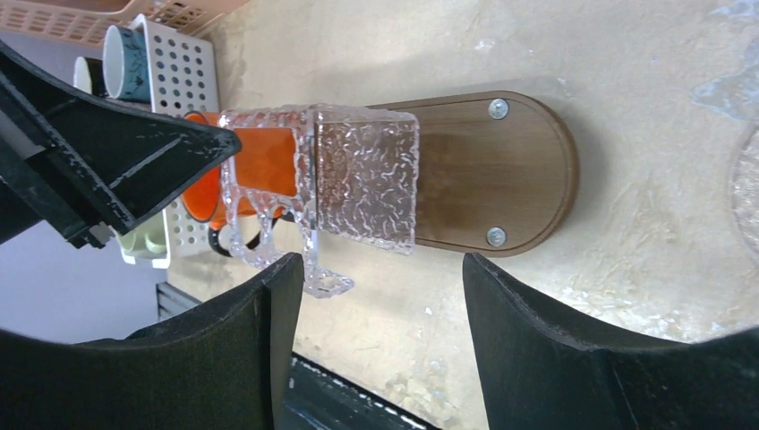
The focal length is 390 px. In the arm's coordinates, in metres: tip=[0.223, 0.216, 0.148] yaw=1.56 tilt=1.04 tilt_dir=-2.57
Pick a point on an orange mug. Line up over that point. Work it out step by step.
Orange mug: at (264, 166)
Spot straight below the gripper: (512, 235)
Error right in the image ≈ -0.112 m
Error up in the image ≈ 0.041 m
Image right, in the arm's axes = (cos(yaw), sin(yaw)) = (cos(1.56), sin(1.56)) = (0.011, 1.000)
Image up, in the arm's axes = (-sin(yaw), cos(yaw)) = (-1.000, 0.011)
Move = error right × image right + error up × image up = -0.112 × (0.011, 1.000) + 0.041 × (-1.000, 0.011) = (-0.042, -0.112) m
New position = tip + move = (0.223, 0.216) + (-0.042, -0.112) = (0.181, 0.104) m
Distance to move = √((-0.042)² + (-0.112)²) = 0.120 m
Lined up before the move (within 0.02 m)? 0.120 ≥ 0.02, so no
